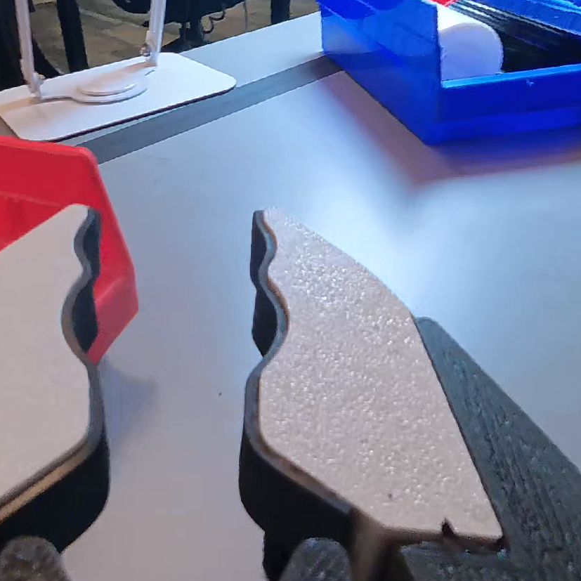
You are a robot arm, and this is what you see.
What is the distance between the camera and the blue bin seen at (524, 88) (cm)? 42.2 centimeters.
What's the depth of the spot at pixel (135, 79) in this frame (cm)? Roughly 55.1 centimeters.
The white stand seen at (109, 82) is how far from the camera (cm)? 53.7 centimeters.
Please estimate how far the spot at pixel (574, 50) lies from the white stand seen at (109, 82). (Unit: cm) They're about 39.8 centimeters apart.
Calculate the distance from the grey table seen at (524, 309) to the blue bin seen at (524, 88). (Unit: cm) 19.3 centimeters or so.
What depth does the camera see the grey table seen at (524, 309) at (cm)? Depth: 30.8 centimeters.
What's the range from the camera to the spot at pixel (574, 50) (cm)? The spot at pixel (574, 50) sits about 46.6 centimeters away.
